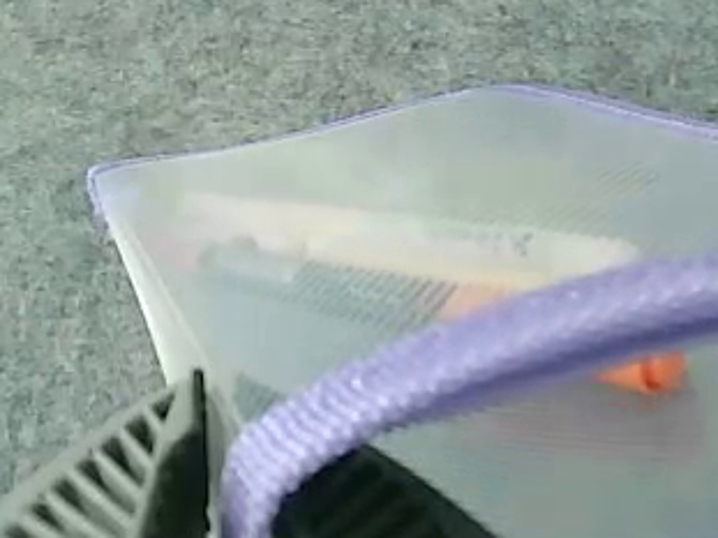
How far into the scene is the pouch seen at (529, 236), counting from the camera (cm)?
26.9
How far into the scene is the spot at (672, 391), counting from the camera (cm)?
26.0
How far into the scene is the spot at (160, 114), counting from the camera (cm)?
31.3
